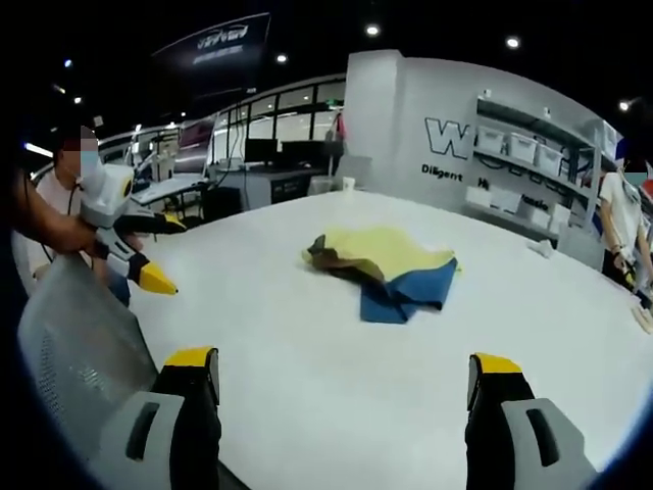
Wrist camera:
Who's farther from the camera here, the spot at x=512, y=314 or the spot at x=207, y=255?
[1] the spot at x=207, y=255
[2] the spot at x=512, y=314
1
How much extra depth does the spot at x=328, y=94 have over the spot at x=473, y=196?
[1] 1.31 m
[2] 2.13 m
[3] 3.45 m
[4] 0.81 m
1
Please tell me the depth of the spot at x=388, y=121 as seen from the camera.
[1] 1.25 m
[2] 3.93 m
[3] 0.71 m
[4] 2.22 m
4
